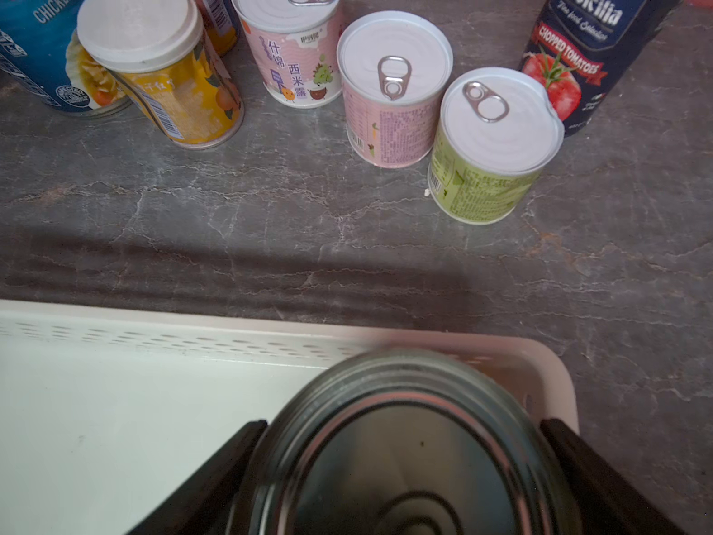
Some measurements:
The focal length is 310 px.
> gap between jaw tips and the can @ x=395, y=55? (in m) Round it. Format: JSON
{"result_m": 0.21}
